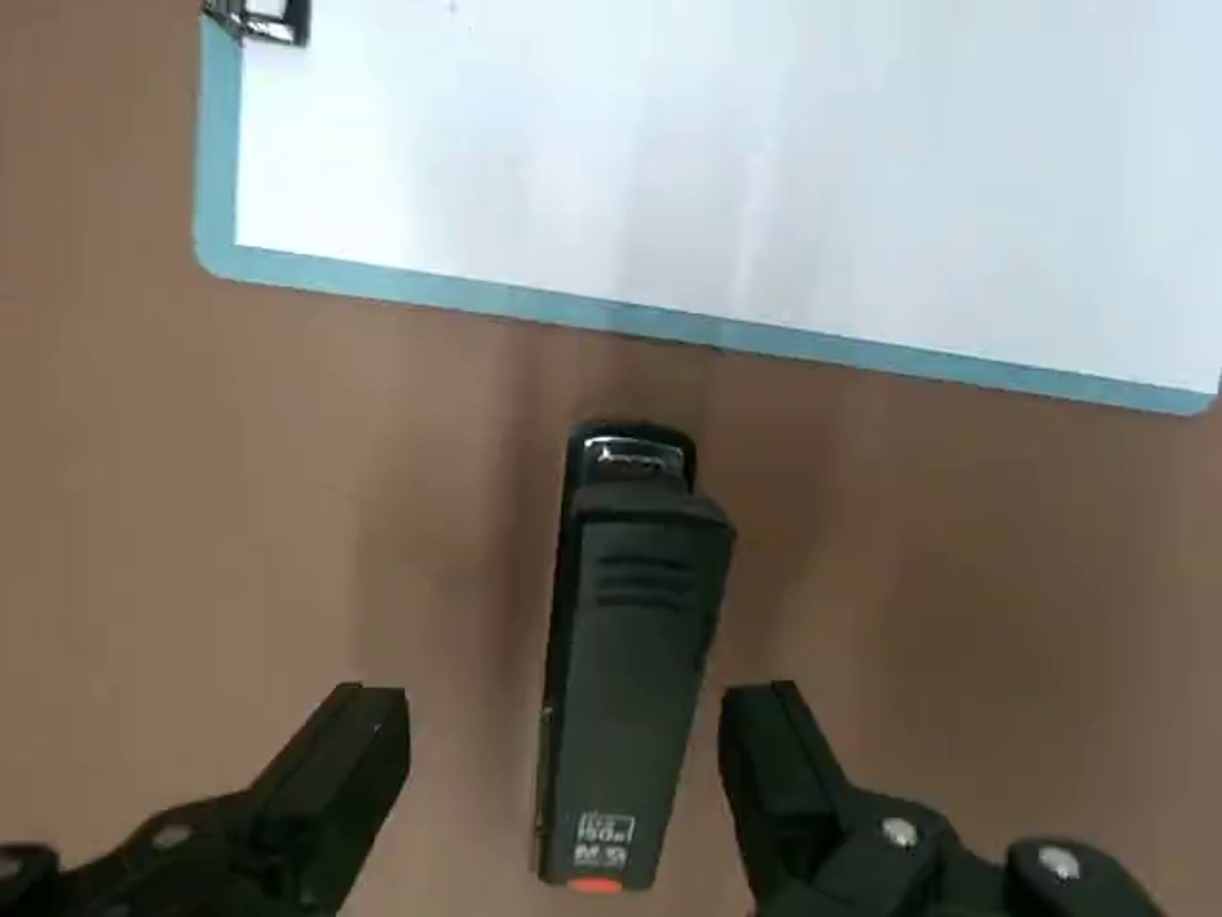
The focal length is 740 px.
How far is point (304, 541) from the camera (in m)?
0.23
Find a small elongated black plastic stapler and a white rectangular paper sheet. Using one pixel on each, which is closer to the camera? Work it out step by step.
Small elongated black plastic stapler: at (629, 661), depth ≈ 15.5 cm
White rectangular paper sheet: at (762, 153), depth ≈ 21.0 cm
Compare the depths: 15.5 < 21.0
Closer: small elongated black plastic stapler
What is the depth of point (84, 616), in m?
0.23
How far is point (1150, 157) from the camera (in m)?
0.21
